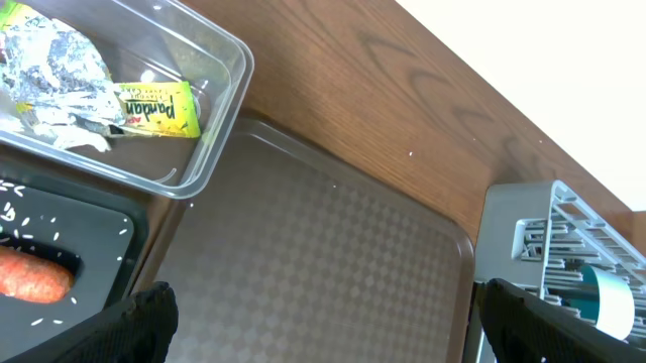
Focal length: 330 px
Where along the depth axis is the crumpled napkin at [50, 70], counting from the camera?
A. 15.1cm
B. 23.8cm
B. 23.8cm
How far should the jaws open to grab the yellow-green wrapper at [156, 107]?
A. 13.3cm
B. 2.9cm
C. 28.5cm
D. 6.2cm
D. 6.2cm
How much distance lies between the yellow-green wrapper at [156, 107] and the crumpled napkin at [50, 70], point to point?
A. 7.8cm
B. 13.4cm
A. 7.8cm
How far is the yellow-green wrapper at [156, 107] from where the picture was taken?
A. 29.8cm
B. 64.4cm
A. 29.8cm
